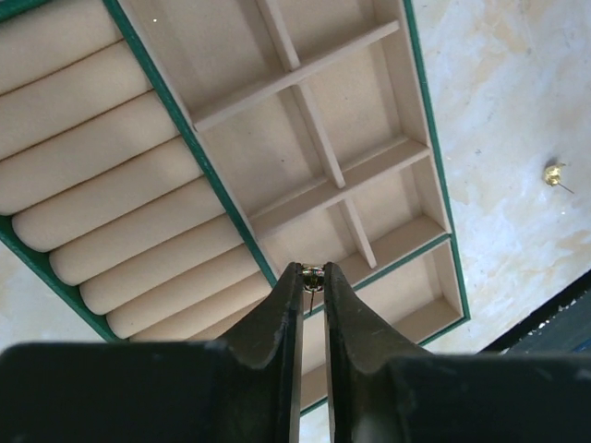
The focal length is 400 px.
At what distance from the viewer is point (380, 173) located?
16.3cm

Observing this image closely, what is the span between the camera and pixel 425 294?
232 mm

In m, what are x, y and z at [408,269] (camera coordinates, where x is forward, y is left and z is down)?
(0.219, -0.063, 0.027)

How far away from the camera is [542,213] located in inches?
9.38

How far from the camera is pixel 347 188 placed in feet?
0.532

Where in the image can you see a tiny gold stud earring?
[313, 273]

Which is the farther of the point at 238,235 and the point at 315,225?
the point at 315,225

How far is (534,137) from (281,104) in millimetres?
144

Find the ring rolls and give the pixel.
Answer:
[100,185]

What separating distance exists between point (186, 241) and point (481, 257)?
179mm

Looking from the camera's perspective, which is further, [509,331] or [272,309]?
[509,331]

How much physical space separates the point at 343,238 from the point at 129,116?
107 millimetres

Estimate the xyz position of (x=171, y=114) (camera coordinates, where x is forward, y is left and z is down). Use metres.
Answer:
(0.128, 0.039, -0.034)

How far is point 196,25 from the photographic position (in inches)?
5.31

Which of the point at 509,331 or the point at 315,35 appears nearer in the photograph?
the point at 315,35

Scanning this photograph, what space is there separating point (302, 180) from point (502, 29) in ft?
0.370

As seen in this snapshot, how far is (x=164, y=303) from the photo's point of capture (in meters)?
0.162

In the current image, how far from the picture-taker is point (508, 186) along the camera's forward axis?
0.716 ft

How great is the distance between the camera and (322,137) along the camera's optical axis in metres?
0.151
